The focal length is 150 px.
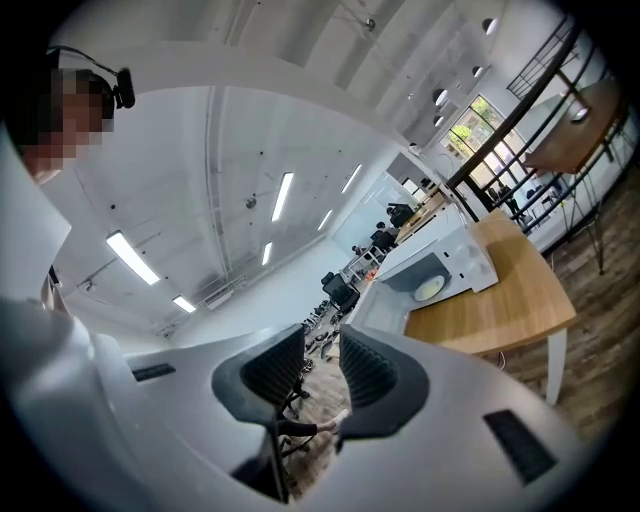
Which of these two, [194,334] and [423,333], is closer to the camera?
[423,333]

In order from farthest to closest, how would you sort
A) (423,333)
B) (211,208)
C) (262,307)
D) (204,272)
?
(262,307), (204,272), (211,208), (423,333)

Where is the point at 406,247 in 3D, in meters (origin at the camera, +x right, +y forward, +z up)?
(0.398, 0.647, 0.033)

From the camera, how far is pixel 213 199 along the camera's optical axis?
2228 millimetres

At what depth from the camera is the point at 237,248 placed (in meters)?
4.22

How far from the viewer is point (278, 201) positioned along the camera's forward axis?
2785mm

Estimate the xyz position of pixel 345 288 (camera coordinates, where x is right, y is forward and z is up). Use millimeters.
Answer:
(513, 3071, -706)

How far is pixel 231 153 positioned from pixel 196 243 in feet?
6.68

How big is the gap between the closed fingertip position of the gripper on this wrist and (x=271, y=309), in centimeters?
567.1

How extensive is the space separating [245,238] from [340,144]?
394.2 cm

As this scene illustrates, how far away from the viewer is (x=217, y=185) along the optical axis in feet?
6.88

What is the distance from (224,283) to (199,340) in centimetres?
221.0

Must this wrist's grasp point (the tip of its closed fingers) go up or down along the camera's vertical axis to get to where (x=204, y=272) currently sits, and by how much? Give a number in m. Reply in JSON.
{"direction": "down", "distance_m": 0.453}

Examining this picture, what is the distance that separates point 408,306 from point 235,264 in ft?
17.49

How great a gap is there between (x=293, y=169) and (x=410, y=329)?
396.1cm

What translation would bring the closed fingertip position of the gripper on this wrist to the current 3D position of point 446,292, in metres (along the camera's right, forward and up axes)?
(0.499, 0.376, -0.096)

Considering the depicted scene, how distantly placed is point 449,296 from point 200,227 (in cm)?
367.7

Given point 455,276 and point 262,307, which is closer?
point 455,276

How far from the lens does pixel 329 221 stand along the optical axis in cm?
662.4

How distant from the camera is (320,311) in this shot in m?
5.50

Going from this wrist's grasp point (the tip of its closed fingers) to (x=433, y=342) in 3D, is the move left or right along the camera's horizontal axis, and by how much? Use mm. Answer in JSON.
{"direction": "right", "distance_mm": 393}

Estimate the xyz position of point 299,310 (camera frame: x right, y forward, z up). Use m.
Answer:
(-0.794, 5.408, -2.089)

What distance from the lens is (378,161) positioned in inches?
184.23

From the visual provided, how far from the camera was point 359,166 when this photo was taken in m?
4.36

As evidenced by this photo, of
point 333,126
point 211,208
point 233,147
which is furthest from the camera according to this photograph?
point 333,126

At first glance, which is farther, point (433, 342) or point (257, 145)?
point (257, 145)

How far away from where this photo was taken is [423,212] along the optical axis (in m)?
2.07
